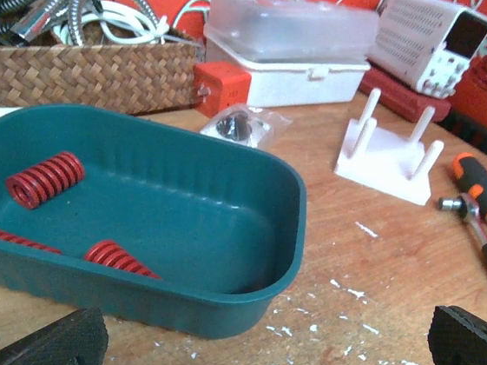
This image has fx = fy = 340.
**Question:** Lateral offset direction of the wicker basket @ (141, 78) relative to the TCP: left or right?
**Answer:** That's left.

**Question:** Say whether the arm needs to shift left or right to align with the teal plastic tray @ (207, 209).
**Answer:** It's left for the teal plastic tray @ (207, 209).

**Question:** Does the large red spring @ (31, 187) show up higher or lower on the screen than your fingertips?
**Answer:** The large red spring @ (31, 187) is higher in the image.

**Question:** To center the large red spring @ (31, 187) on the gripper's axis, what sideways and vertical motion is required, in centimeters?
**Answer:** Shift 18.5 cm to the left and 2.9 cm down.

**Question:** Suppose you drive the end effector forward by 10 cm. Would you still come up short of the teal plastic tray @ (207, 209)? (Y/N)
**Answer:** Y.

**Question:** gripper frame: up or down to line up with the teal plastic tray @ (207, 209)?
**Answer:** The gripper should go down.

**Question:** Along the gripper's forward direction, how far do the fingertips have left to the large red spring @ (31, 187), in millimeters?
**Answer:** About 169 mm, forward only.

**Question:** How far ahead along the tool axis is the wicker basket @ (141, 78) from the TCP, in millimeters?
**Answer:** It's 345 mm.

